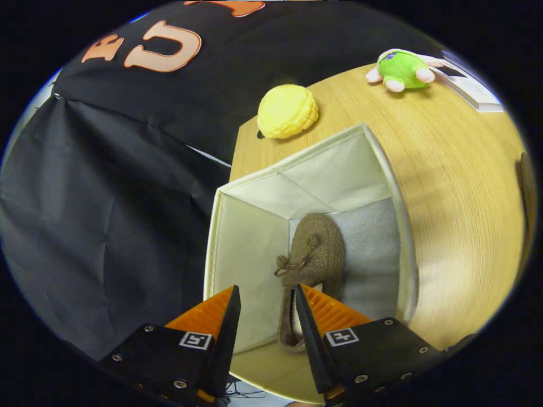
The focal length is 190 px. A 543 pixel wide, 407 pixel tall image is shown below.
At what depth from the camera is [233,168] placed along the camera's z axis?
626mm

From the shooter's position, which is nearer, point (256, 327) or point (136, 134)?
point (256, 327)

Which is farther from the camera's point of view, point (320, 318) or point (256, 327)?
point (256, 327)

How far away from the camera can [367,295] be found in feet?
0.69

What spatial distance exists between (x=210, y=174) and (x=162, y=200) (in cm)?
32.7

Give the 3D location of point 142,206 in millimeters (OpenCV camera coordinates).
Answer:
(-556, 9, 666)

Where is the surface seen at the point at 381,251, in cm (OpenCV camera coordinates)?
(15.6, 7.6, 22.0)

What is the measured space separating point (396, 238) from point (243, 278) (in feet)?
0.72

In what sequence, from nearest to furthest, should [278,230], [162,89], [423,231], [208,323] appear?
[208,323]
[423,231]
[278,230]
[162,89]

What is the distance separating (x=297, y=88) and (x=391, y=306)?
1.722ft

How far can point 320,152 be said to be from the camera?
15.8 cm

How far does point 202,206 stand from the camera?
927 mm

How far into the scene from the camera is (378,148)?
0.359 feet

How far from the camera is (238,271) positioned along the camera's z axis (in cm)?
22.3

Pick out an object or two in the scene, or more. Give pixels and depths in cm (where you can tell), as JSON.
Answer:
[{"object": "yellow plush", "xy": [288, 111], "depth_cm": 36.7}, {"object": "green plush", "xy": [401, 70]}, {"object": "wooden desk", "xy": [453, 186]}, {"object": "brown shoe", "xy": [315, 254]}, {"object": "black cloth wall", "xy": [102, 226]}]

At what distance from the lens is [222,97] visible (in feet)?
2.07

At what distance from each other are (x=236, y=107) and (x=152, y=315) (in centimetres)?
112.7

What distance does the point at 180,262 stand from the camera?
2.424ft
